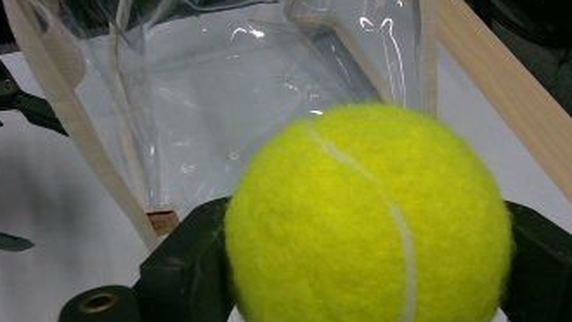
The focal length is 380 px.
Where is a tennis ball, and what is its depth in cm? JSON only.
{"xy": [368, 220], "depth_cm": 6.7}
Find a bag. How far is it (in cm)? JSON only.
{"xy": [177, 75], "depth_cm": 38.2}
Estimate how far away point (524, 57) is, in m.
1.402
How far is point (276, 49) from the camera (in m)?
0.410
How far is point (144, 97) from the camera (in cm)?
36.4
